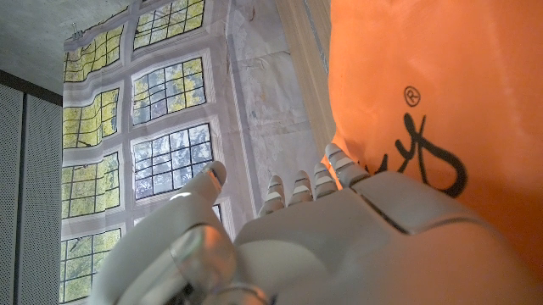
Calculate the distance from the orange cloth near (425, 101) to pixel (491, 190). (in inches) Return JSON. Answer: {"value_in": 1.7}
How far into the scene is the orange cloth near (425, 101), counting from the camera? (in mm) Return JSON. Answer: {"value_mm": 93}
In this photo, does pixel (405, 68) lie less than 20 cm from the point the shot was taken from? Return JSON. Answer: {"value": true}
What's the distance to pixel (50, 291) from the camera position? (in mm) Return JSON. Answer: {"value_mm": 881}
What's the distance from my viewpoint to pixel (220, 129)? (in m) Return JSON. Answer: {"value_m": 0.573}
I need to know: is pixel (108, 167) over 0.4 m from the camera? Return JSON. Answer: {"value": true}
